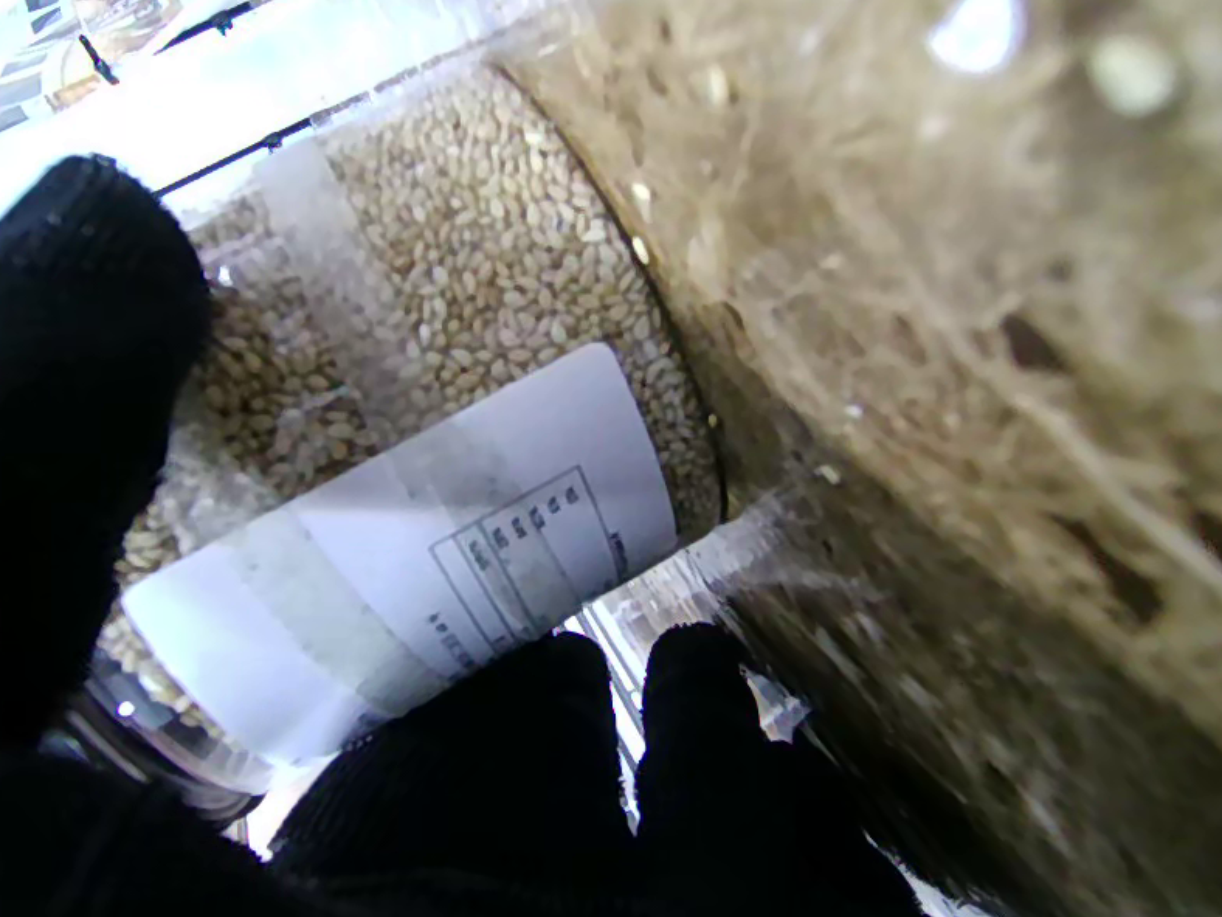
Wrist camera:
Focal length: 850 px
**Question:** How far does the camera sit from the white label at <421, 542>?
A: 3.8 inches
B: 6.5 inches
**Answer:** A

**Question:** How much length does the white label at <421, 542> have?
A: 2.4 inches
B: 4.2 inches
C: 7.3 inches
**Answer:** A

